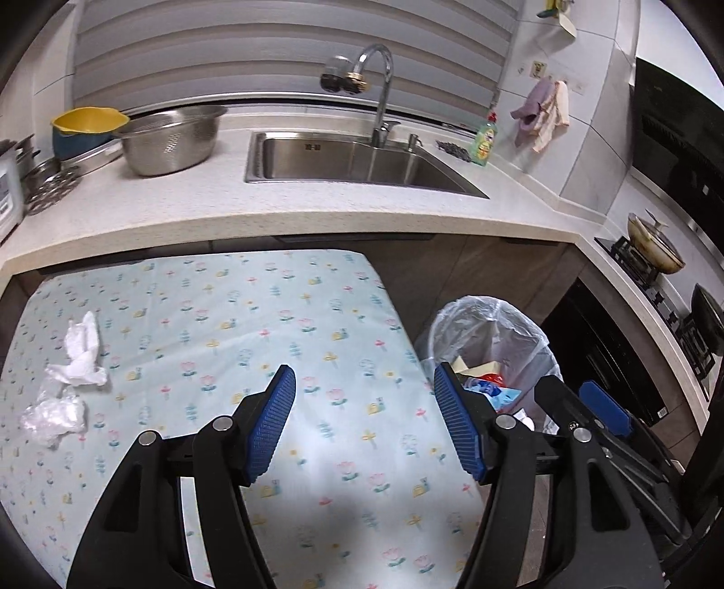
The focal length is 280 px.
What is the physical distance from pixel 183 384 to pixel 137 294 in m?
0.17

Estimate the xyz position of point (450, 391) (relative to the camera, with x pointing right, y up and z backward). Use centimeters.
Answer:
(3.3, -3.7, -9.8)

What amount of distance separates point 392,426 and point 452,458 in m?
0.07

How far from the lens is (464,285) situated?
69.2cm

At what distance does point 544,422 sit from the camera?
302 mm

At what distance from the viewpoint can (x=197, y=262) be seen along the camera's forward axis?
365mm

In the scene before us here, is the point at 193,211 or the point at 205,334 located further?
the point at 193,211

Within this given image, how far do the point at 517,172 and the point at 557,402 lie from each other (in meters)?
1.07

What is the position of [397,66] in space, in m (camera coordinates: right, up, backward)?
(0.118, 0.793, -0.727)

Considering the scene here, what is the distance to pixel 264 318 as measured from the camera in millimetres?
321

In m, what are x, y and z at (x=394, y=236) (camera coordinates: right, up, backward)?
(0.055, 0.102, -0.482)

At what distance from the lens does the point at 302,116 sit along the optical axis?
0.74 m

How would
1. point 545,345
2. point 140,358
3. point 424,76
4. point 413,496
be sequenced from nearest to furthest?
point 413,496, point 140,358, point 545,345, point 424,76

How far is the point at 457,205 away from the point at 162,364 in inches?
22.45

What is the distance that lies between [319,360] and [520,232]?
0.56 meters

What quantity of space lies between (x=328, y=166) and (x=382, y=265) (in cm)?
46.6

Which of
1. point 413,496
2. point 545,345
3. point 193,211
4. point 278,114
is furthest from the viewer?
point 278,114

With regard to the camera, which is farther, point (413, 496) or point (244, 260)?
point (244, 260)

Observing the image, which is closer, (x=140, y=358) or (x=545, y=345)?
(x=140, y=358)

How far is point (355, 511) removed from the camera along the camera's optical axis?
0.19m

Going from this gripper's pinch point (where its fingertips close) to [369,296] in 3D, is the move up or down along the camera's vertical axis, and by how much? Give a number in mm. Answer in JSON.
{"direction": "up", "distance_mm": 32}

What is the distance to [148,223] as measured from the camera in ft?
1.01

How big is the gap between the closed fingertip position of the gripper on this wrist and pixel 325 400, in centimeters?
15.6

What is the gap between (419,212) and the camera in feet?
1.53

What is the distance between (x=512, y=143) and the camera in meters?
0.88

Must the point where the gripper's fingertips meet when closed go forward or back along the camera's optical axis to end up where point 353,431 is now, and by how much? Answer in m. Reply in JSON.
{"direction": "forward", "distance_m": 0.115}

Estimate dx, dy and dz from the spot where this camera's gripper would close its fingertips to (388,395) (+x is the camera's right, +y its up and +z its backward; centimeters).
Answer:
(2.7, -7.1, -14.9)
